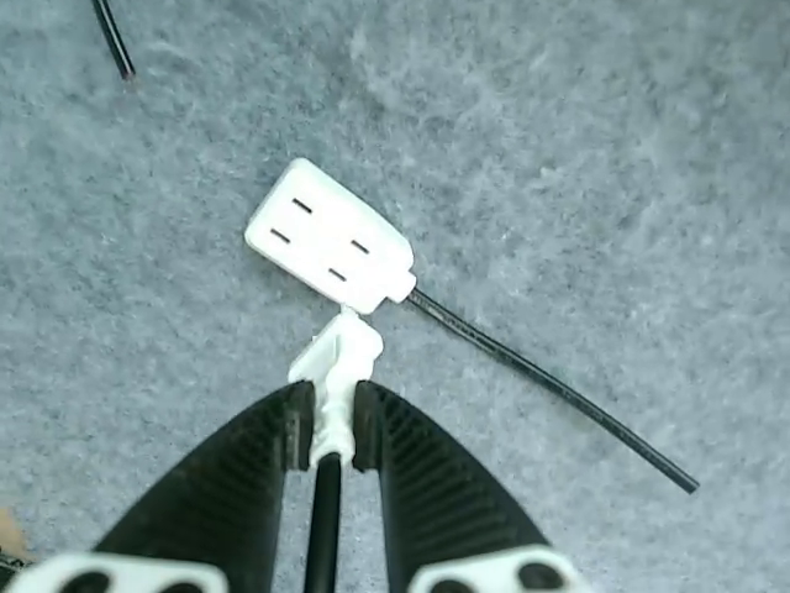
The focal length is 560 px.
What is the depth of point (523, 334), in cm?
21.7
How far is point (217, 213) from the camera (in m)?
0.203
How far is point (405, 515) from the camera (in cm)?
9.1
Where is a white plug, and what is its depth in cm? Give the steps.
Pixel: (311, 225)
Endpoints: (268, 195), (405, 296)
Size in the image = sqrt((405 - 268)^2 + (296 - 195)^2) = 170 px
Physical size: about 5.7 cm
Distance from the camera = focal length * physical size / size in the image = 560 * 5.7 / 170 = 18.8 cm
